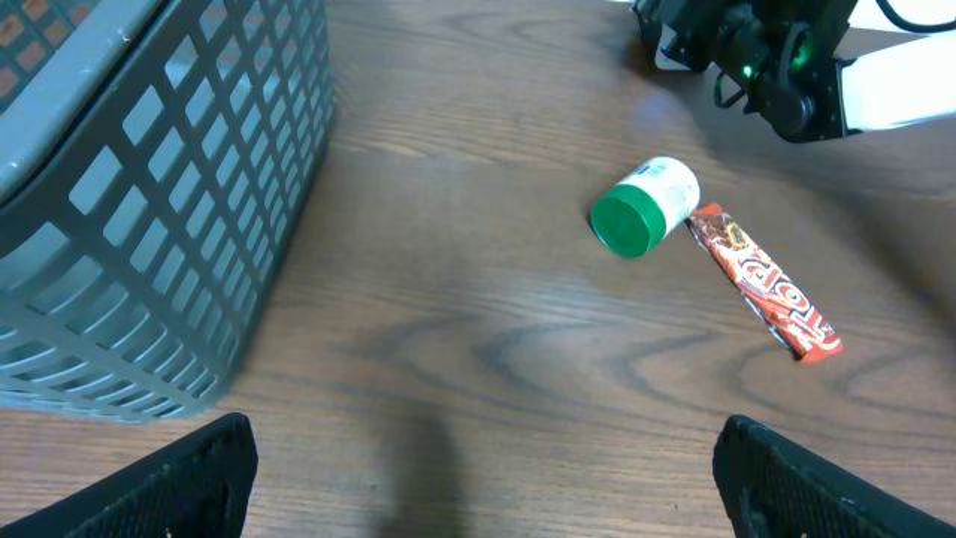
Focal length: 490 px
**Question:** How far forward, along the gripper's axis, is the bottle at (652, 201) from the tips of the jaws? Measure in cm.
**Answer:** 33.4 cm

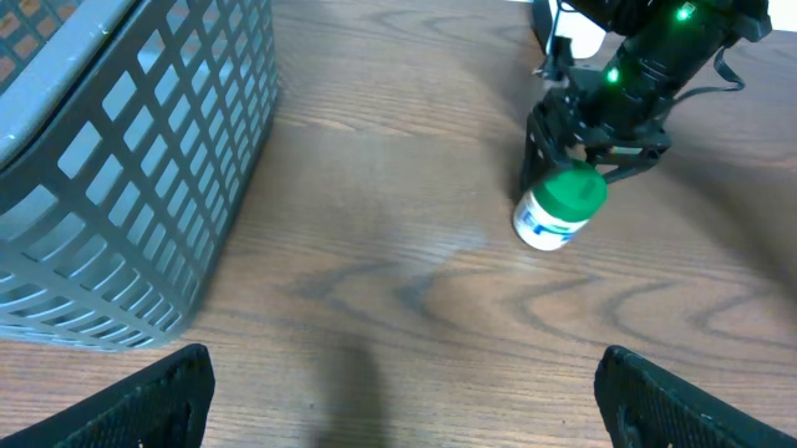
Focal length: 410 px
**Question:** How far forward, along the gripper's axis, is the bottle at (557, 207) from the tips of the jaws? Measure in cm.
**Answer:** 27.0 cm

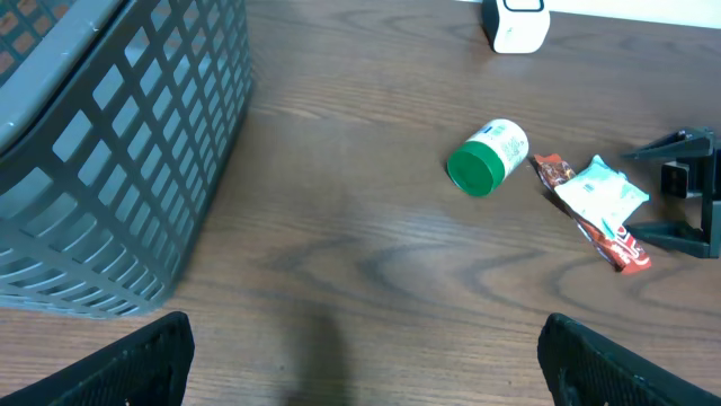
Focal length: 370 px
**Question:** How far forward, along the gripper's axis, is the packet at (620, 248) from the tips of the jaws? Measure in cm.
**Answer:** 28.9 cm

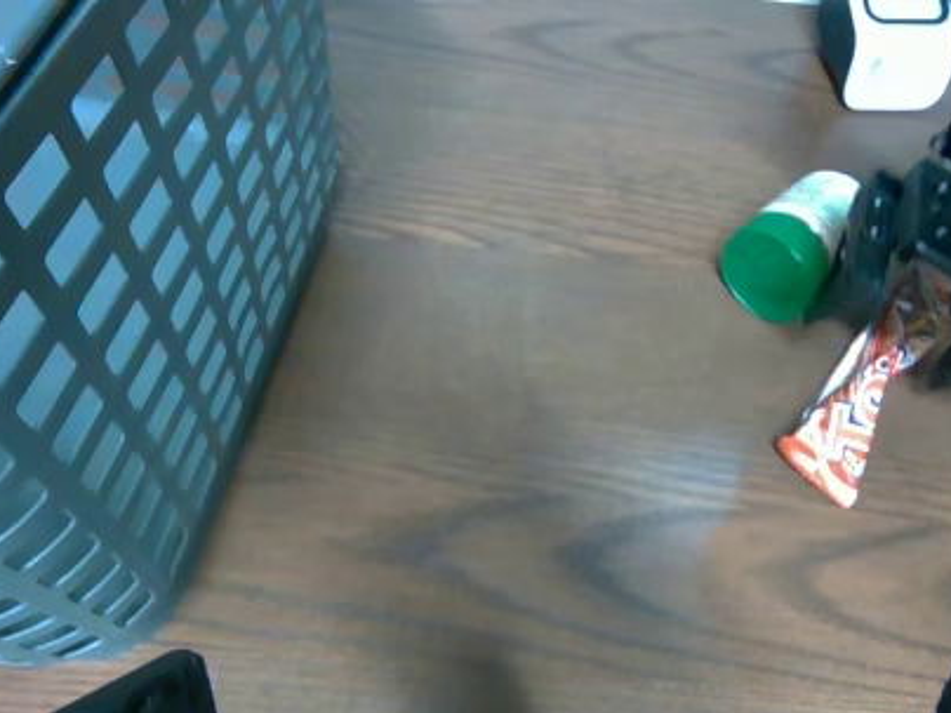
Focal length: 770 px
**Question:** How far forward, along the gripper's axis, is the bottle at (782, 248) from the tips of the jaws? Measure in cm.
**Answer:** 37.8 cm

